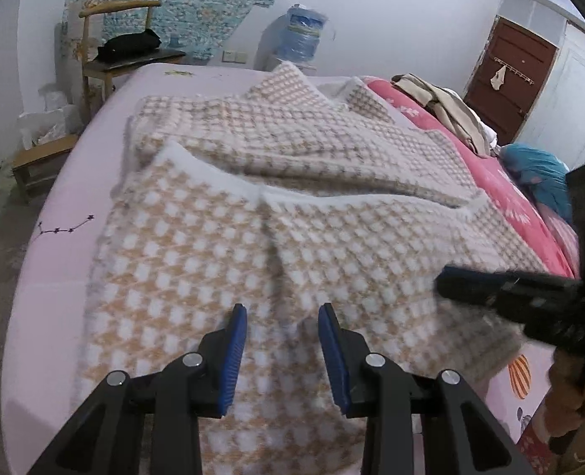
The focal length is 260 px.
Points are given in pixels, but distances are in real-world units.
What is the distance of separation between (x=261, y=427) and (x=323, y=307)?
6.1 cm

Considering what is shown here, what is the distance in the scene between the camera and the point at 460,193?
0.254 m

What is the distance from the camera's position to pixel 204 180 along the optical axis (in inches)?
5.92

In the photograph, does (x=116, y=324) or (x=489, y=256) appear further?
(x=489, y=256)

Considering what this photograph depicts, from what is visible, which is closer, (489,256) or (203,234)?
(203,234)

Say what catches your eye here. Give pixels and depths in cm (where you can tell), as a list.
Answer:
- water jug (303,33)
- houndstooth cardigan (211,270): 12.5 cm
- red quilt (512,190)
- brown door (516,74)
- pink bed sheet (57,262): 11.3 cm
- wooden chair (108,66): 62.1 cm

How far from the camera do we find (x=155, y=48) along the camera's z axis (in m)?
0.804

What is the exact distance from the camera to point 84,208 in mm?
144

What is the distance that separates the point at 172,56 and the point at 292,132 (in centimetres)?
100.8

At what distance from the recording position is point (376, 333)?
0.416 feet

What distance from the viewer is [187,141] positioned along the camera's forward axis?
155 mm

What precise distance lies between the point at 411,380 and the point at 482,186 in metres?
0.465

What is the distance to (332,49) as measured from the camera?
4.598 feet

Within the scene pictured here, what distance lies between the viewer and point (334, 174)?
186mm

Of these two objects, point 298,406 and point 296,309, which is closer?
point 298,406

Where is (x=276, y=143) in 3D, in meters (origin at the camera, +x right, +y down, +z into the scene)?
(-0.013, -0.081, 0.210)

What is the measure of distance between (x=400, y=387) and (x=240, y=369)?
0.234 feet

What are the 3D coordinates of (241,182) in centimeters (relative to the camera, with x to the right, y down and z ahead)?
(-3.4, -3.7, 16.7)
